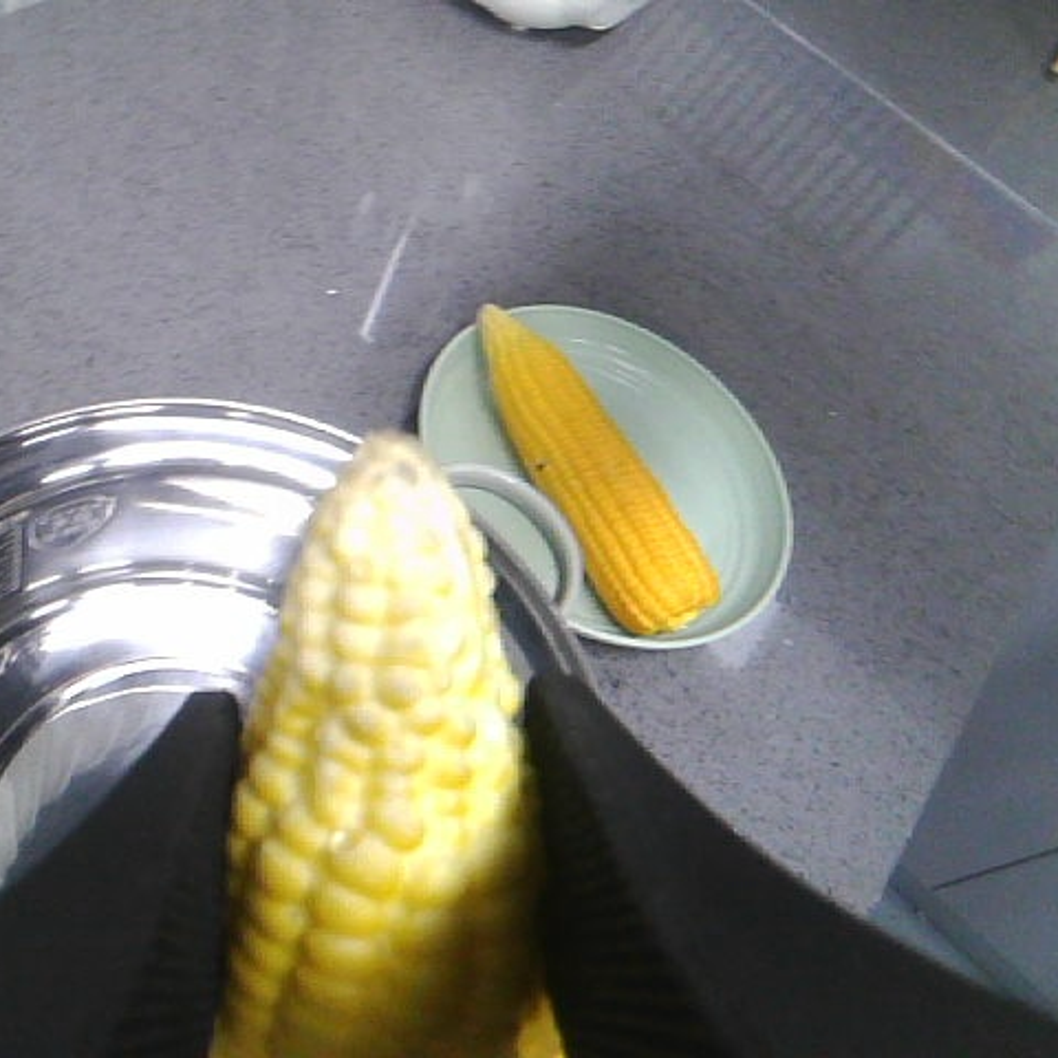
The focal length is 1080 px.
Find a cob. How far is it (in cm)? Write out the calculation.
Position in the image: (653, 574)
Endpoints: (490, 305), (683, 626)
Apparent span = √((683 - 490)² + (626 - 305)²) = 375 px
Real span ≈ 18.0 cm
Depth = focal length · real span / apparent span = 1080 · 18.0 / 375 = 51.8 cm
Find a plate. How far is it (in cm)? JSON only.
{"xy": [702, 441], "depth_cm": 56.5}
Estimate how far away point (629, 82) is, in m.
0.754
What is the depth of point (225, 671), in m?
0.392
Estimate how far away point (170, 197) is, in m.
0.574
